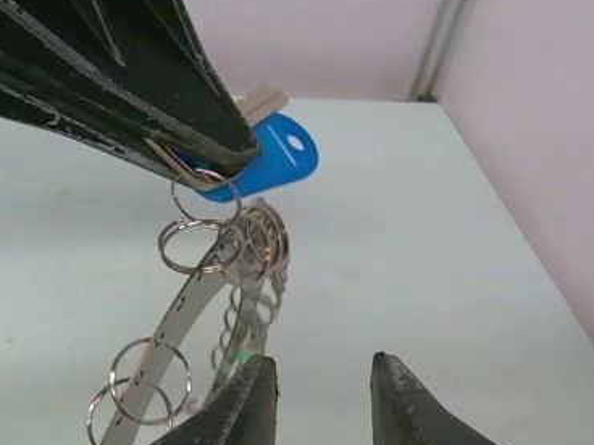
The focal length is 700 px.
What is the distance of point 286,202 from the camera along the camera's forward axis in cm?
70.8

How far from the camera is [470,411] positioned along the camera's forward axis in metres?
0.56

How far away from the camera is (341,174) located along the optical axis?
0.76 m

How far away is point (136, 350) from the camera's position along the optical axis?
21.20 inches

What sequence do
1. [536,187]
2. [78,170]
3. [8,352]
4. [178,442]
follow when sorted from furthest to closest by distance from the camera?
1. [536,187]
2. [78,170]
3. [8,352]
4. [178,442]

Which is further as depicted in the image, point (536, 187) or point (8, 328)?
point (536, 187)

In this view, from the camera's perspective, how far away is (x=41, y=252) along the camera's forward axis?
0.60 meters

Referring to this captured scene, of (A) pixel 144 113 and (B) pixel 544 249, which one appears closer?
(A) pixel 144 113

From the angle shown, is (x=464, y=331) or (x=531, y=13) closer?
(x=464, y=331)

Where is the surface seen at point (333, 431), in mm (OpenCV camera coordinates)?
(28, 160, 517)

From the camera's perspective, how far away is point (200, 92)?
0.579 ft

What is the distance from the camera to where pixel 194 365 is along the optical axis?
540 mm

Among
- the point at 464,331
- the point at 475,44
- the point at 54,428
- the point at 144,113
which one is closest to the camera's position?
the point at 144,113

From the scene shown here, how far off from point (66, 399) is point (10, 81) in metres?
0.39

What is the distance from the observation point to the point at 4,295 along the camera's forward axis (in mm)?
555

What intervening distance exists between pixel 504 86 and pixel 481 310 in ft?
0.94

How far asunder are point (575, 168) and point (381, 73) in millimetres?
343

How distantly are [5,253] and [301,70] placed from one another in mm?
466

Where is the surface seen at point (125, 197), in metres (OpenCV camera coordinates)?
(-0.162, -0.022, 0.667)

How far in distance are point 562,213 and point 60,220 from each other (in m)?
0.48

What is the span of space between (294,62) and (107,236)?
15.20 inches

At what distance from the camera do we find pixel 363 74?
940mm

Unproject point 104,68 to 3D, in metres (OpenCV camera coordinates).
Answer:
(-0.043, -0.034, 0.160)
